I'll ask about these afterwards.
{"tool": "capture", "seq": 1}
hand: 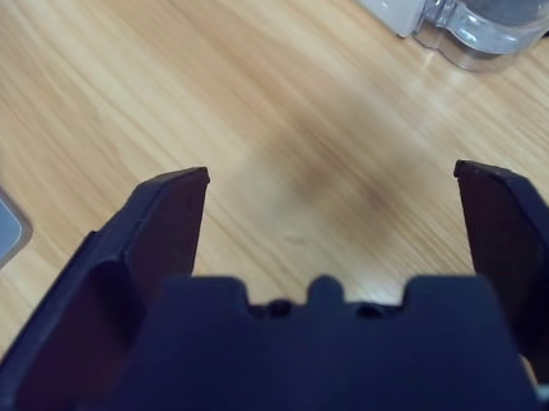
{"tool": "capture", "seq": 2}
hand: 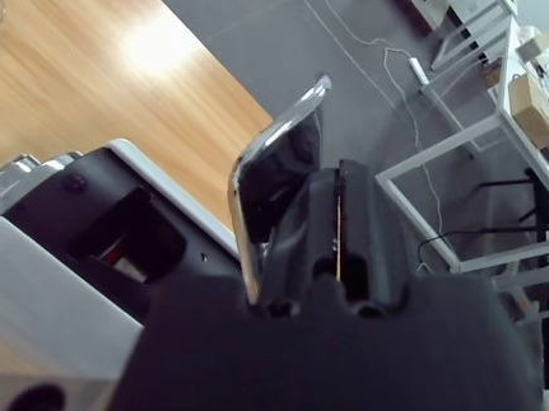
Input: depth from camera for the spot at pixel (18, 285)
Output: approximately 16.5 cm
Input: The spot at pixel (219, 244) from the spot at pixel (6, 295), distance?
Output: approximately 8.6 cm
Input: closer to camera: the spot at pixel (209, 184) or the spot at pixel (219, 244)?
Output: the spot at pixel (219, 244)
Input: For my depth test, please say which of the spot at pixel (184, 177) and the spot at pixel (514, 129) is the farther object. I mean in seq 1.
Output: the spot at pixel (514, 129)
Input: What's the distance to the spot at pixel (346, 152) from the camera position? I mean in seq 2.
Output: approximately 198.0 cm
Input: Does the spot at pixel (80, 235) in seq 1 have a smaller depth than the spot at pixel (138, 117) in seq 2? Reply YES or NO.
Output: YES
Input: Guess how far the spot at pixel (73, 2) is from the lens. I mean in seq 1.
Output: approximately 29.5 cm
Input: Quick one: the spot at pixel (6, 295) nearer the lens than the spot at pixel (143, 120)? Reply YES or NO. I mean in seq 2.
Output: YES
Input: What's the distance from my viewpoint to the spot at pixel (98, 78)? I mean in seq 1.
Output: approximately 28.4 cm
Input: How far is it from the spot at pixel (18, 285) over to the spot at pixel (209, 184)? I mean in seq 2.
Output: approximately 30.4 cm
